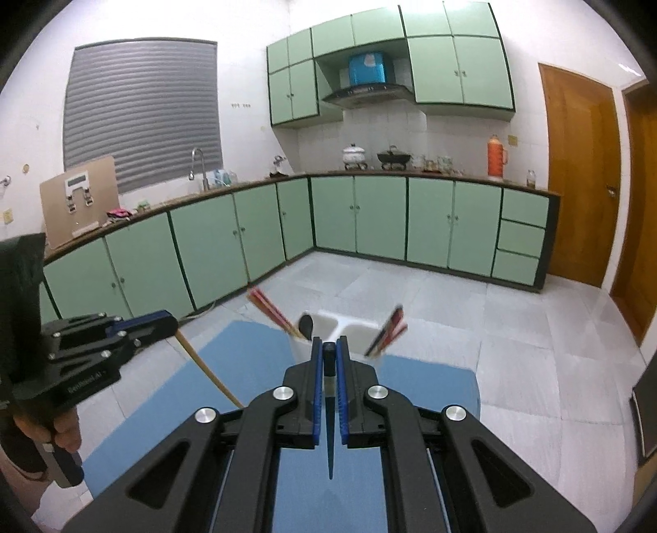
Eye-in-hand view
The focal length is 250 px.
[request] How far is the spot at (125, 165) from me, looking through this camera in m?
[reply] About 1.25 m
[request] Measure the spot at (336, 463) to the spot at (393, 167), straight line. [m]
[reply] About 2.23 m
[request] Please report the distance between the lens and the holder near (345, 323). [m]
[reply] About 0.39 m
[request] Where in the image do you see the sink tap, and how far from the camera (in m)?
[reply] (205, 182), 1.75 m
